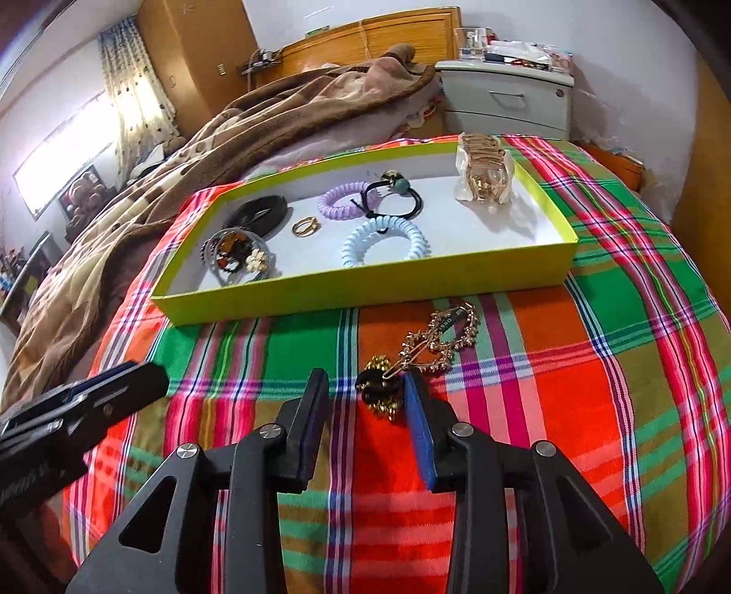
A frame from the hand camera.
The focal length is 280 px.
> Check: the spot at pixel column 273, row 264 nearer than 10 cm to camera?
No
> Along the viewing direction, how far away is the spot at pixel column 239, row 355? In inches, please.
6.1 in
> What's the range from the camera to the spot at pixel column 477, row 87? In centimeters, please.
56.0 cm
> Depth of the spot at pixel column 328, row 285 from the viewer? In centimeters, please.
14.0 cm
